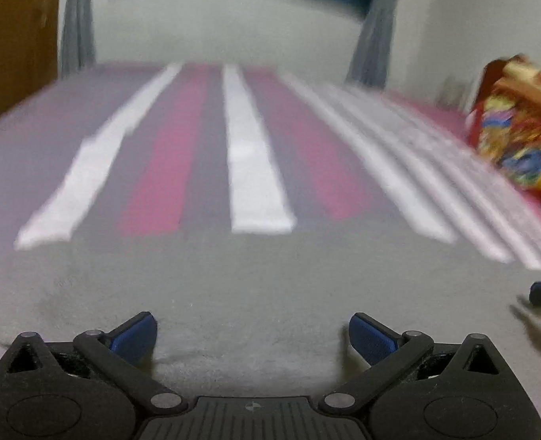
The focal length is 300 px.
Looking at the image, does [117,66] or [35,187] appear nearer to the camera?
[35,187]

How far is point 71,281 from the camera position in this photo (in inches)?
6.65

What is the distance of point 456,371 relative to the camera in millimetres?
62

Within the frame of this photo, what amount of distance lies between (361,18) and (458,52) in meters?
0.653

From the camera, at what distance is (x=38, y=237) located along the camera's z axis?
0.192m

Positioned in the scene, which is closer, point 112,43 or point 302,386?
point 302,386

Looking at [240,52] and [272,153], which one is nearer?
[272,153]

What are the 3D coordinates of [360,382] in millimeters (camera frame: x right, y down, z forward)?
(24, 42, 67)

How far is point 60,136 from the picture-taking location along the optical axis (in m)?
0.346

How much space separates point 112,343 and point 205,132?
35.7cm

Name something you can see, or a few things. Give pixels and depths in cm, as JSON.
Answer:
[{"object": "pants", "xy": [253, 287], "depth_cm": 19.6}]

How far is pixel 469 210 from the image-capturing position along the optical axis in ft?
1.219

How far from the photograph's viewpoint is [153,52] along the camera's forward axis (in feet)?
4.639

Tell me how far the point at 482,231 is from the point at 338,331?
29.5cm

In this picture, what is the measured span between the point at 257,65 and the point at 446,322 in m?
1.760

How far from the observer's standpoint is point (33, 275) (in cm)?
16.1

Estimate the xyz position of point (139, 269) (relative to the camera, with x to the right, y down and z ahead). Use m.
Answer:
(-0.091, 0.034, 0.191)

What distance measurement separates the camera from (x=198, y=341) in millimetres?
158
